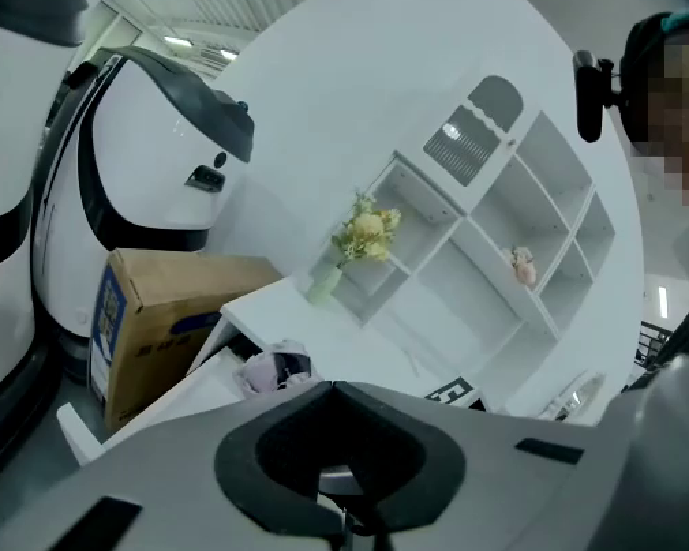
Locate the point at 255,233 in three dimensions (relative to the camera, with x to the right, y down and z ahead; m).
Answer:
(-0.428, -0.206, 0.938)

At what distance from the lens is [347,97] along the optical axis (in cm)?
82.5

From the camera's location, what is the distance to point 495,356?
93.0 centimetres

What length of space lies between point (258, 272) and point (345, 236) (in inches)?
15.14

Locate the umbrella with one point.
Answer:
(270, 370)

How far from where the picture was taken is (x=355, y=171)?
879mm

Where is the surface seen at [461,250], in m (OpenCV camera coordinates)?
(0.542, -0.119, 0.888)

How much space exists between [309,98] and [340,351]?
1.133 meters

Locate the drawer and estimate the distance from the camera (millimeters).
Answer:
(197,394), 274 millimeters

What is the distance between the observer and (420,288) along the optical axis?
92.6cm

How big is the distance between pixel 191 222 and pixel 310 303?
1.669ft

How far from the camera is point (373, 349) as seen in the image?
2.118ft

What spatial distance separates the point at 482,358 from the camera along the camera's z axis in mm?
954

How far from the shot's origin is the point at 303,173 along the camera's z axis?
891 millimetres

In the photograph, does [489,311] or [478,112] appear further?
[489,311]

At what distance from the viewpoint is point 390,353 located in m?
0.751

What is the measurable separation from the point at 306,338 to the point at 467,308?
2.804ft

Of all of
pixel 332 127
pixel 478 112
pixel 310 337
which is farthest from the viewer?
pixel 332 127

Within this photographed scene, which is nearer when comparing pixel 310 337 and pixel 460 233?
pixel 310 337
